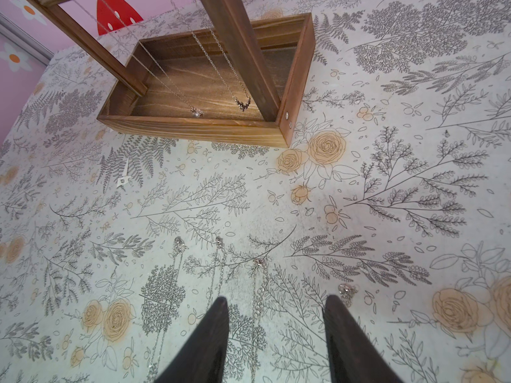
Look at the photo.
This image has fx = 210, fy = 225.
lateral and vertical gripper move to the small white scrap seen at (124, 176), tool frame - 21.0 cm left; 2.9 cm down
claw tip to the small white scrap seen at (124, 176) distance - 29.6 cm
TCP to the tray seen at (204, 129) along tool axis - 18.1 cm
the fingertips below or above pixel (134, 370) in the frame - above
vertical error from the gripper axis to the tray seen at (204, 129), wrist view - 3.7 cm up
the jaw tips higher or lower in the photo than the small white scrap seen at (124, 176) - lower
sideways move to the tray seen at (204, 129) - 8.2 cm left
